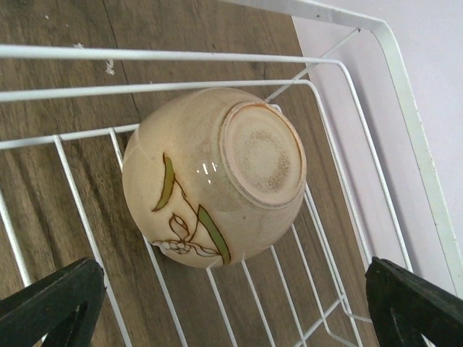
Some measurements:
The remaining forward travel before the fingers are even with the pale round dish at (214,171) is 49 millimeters.
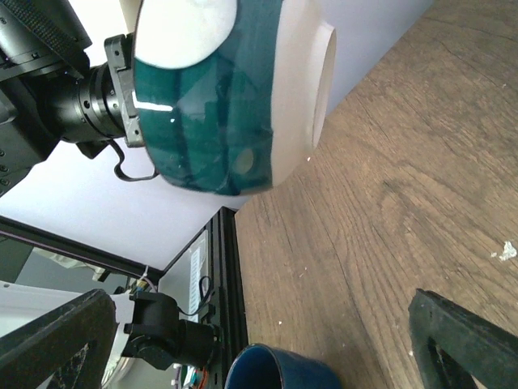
The remaining forward travel before the fingers are even with the dark blue mug is 150 millimeters.
